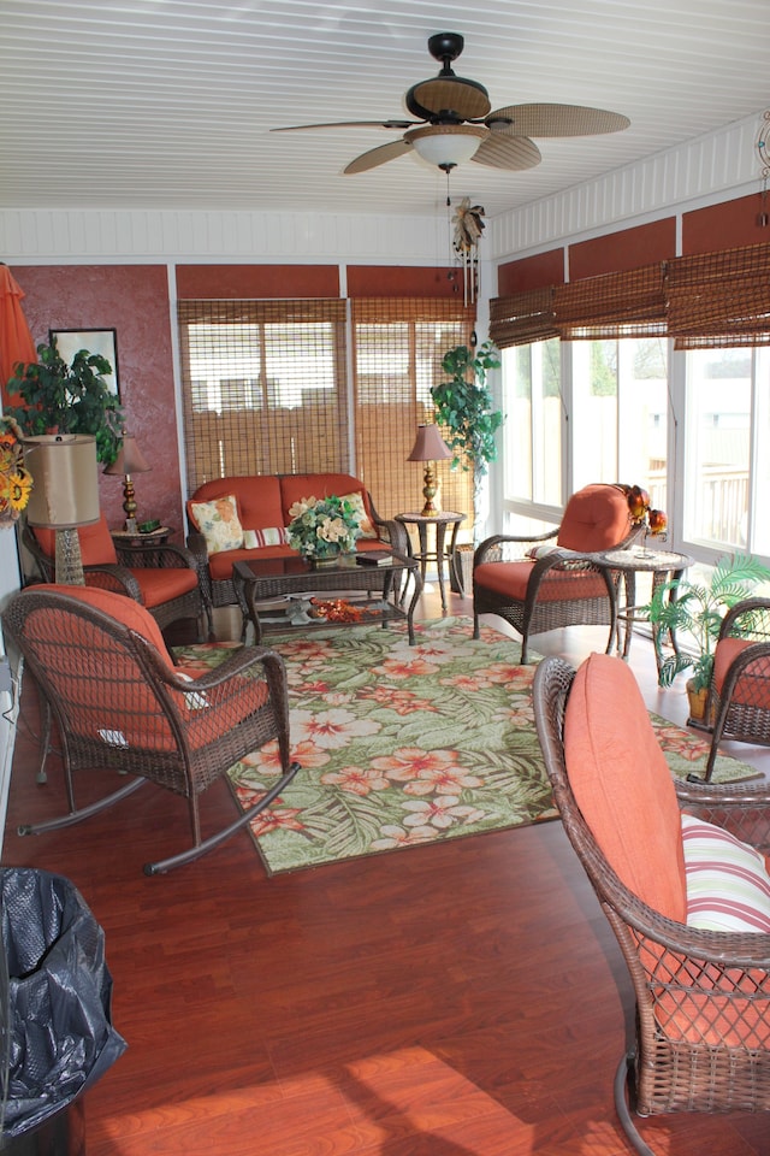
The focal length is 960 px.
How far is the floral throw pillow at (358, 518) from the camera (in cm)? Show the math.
Edge pixels: (349, 493), (372, 538)
Physical size ≈ 36.1 cm
Apparent size = √((372 − 349)² + (538 − 493)²) = 51 px
Depth = focal length × physical size / apparent size = 960 × 36.1 / 51 = 679.5 cm
